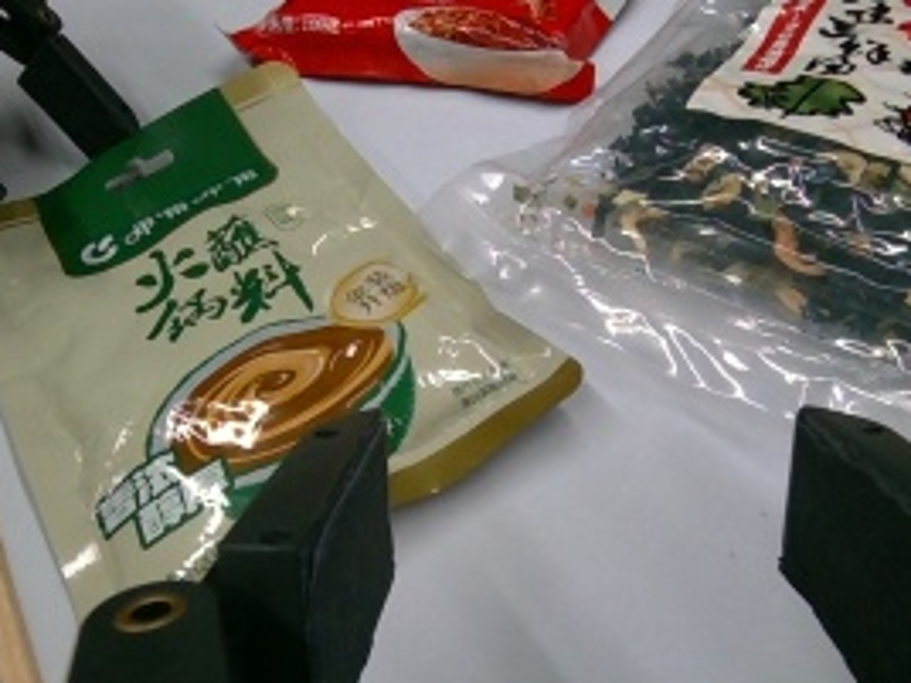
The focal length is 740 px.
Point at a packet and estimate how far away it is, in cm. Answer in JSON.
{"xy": [229, 341], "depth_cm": 19.8}
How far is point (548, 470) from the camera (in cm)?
18.4
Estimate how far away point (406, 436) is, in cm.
17.8
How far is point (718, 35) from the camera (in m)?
0.26
